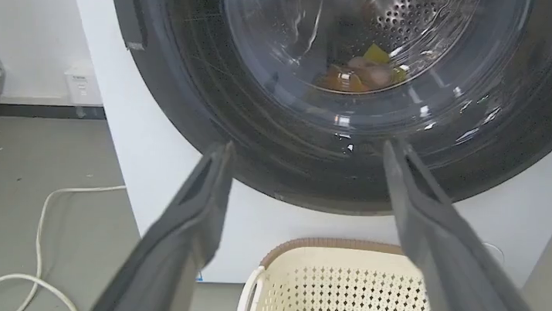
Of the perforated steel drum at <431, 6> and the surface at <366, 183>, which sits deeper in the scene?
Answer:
The surface at <366, 183>
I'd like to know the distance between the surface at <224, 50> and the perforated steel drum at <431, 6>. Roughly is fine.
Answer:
Approximately 23 centimetres
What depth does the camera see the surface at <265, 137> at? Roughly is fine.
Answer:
Approximately 44 centimetres
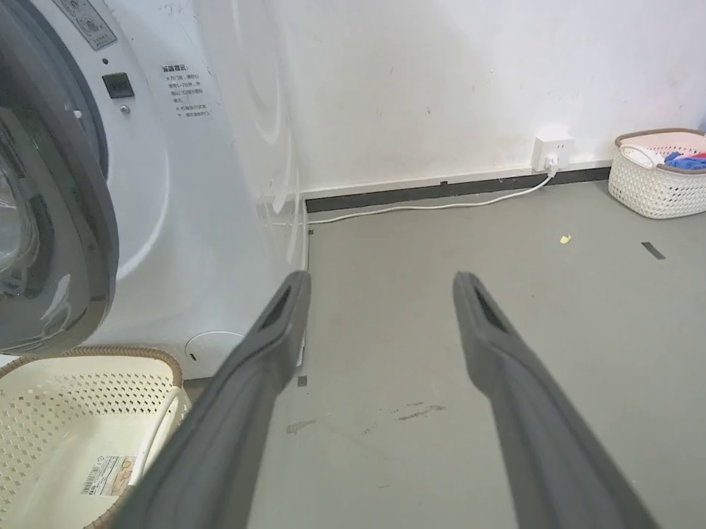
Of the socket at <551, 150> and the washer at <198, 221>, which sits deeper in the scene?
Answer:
The socket
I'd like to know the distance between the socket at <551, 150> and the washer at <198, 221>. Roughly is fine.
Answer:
Approximately 93 centimetres
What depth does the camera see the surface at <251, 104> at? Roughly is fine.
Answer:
Approximately 46 centimetres
